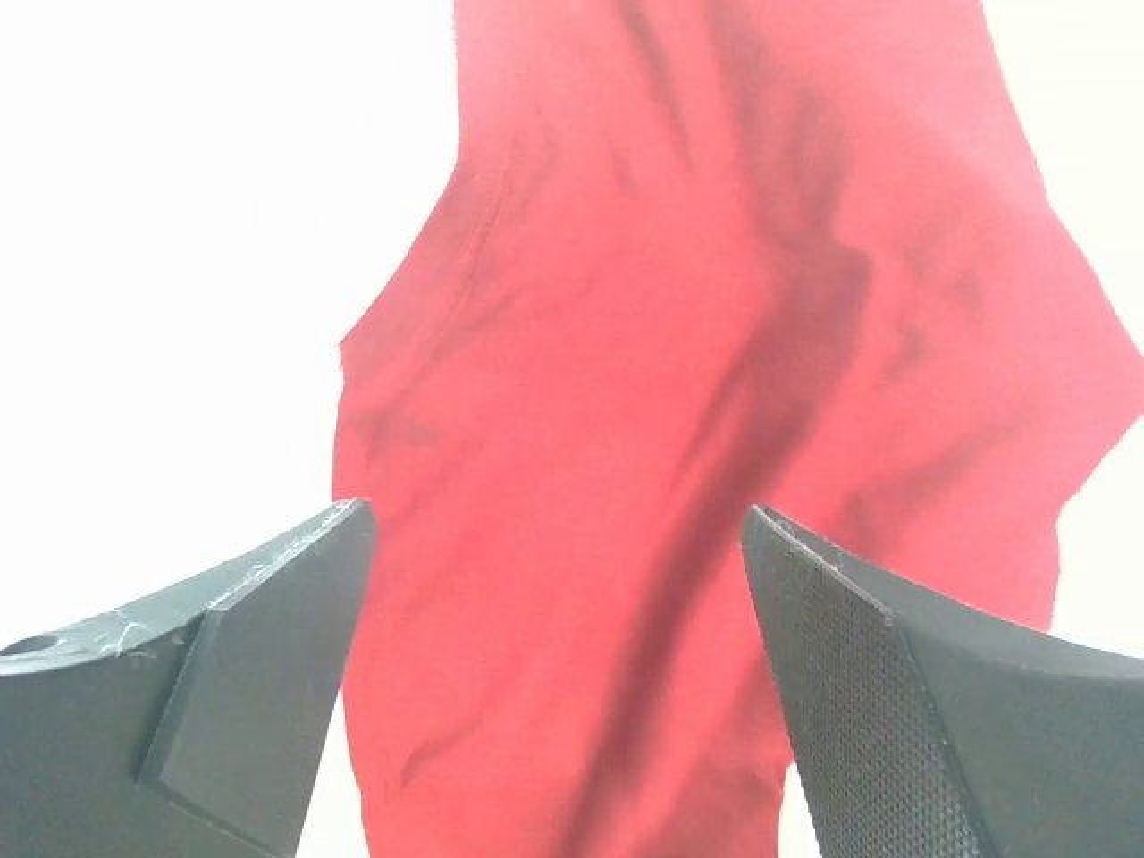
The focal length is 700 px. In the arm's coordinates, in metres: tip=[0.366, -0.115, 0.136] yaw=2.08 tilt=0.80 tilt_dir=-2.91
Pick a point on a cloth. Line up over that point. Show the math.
Cloth: at (740, 258)
Spot straight below the gripper: (469, 449)
Gap right in the picture ≈ 0.108 m
Gap up in the picture ≈ 0.075 m
Picture right, in the arm's axes = (cos(yaw), sin(yaw)) = (cos(2.08), sin(2.08)) = (-0.487, 0.873)
Picture up, in the arm's axes = (-sin(yaw), cos(yaw)) = (-0.873, -0.487)
Move = gap right × picture right + gap up × picture up = 0.108 × (-0.487, 0.873) + 0.075 × (-0.873, -0.487) = (-0.118, 0.058) m
Goal = tip + move = (0.366, -0.115) + (-0.118, 0.058) = (0.248, -0.057) m
Distance to move = √((-0.118)² + 0.058²) = 0.131 m
Lined up before moving (within 0.02 m)? 0.131 ≥ 0.02, so no
